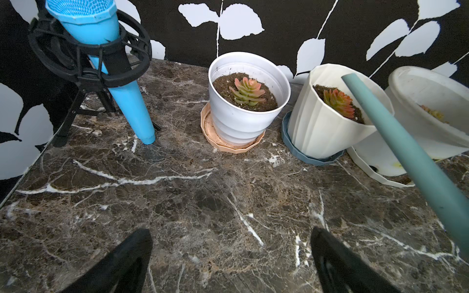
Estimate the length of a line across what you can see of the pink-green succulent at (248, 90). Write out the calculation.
Real size: about 5.1 cm
Opposite edges: (233, 93), (262, 89)
Size in the image = sqrt((262 - 233)^2 + (93 - 89)^2) = 29 px
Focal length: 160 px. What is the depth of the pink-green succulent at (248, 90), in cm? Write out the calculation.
Depth = focal length * real size / size in the image = 160 * 5.1 / 29 = 28.1 cm
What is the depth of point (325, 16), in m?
0.367
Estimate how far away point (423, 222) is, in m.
0.295
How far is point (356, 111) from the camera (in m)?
0.293
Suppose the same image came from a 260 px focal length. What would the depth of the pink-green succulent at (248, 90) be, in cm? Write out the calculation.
Depth = focal length * real size / size in the image = 260 * 5.1 / 29 = 45.7 cm
